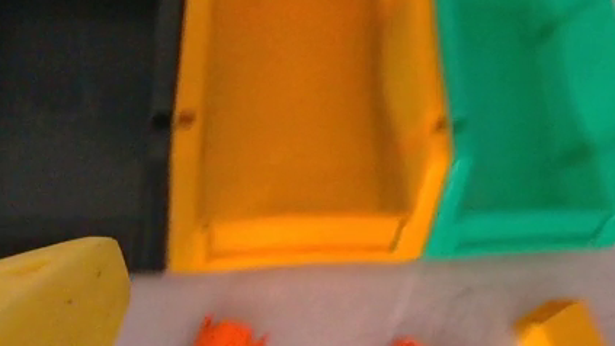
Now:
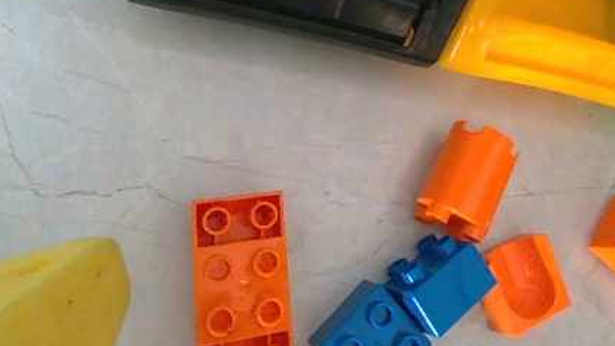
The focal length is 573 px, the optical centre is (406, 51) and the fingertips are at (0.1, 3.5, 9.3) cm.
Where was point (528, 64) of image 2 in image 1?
[259, 250]
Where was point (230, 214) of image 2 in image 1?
out of view
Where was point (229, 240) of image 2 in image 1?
out of view
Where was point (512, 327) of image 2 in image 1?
out of view
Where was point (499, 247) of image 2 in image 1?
out of view
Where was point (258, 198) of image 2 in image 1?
out of view
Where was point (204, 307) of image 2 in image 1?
out of view
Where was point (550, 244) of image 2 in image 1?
out of view
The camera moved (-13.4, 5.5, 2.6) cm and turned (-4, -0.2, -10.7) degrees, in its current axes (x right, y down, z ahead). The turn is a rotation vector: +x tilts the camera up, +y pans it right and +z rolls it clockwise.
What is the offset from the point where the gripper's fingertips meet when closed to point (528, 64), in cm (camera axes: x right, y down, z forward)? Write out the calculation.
Same point in image 1: (259, 250)
Lens distortion: small
With the camera's turn undone = (259, 250) rotated by (4, 0.2, 10.7) degrees = (234, 177)
Shift in x = 234 - 528 = -294 px
Pixels from centre = 234 - 406 = -172 px
Depth = (focal length · move right - pixels from centre · move ahead) / shift = (573 · (-13.4) - (-172) · 2.6) / (-294) = (-7678.2 - (-447.2)) / (-294) = -7231 / (-294) = 24.6 cm
Right of the camera = (x - centre x) · depth / focal length = (528 - 406) · 24.6 / 573 = 5.2 cm
Down from the camera = (y - centre y) · depth / focal length = (64 - 51) · 24.6 / 573 = 0.6 cm
Offset = (right, down, depth) - fingertips = (5.2, 0.6, 24.6) - (0.1, 3.5, 9.3) = (5.1, -2.9, 15.3) cm
Would closing now pinch that exact spot? no
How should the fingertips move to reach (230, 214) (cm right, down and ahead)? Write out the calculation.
Same point in image 1: out of view, so can't triangulate
Depth by eye ≈ 19.9 cm
Right of the camera = (x - centre x) · depth / focal length = (230 - 406) · 19.9 / 573 = -6.1 cm
Down from the camera = (y - centre y) · depth / focal length = (214 - 51) · 19.9 / 573 = 5.7 cm
Offset = (right, down, depth) - fingertips = (-6.1, 5.7, 19.9) - (0.1, 3.5, 9.3) = (-6.2, 2.2, 10.6) cm
Would closing now pinch that exact spot? no
